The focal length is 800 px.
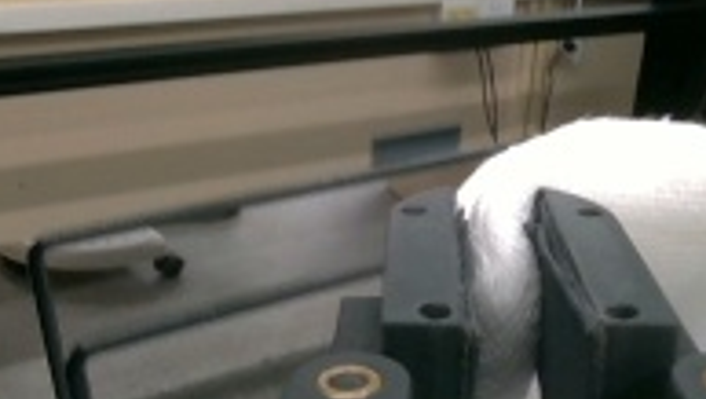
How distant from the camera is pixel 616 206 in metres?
0.109

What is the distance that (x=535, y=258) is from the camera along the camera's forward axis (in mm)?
97

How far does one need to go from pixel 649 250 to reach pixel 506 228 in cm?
2.6

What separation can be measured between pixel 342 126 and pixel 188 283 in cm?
55.6

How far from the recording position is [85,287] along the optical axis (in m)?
1.817

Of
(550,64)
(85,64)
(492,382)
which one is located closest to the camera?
(492,382)

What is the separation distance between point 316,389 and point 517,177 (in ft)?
0.160

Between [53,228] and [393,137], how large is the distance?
2.156ft

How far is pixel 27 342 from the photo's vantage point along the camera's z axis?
5.407 ft

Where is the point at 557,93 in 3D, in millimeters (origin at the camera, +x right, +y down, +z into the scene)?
(449, -231, 1710)

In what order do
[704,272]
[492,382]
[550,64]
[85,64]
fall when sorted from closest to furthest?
[492,382]
[704,272]
[85,64]
[550,64]

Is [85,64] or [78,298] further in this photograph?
[78,298]

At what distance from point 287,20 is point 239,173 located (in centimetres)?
30.0

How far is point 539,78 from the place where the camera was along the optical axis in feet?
5.523

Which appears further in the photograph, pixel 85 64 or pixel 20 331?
pixel 20 331

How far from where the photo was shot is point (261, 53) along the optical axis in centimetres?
105.2

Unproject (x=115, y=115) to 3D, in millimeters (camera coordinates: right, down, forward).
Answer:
(-393, -140, 1360)

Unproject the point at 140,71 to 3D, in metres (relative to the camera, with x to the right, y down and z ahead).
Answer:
(-0.256, -0.155, 0.991)

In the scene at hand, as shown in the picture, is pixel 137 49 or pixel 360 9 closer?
pixel 137 49

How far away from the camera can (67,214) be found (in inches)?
54.63

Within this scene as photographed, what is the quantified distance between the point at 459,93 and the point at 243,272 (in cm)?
65.6

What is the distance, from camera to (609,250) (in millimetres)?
87

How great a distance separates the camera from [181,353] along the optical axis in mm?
1631
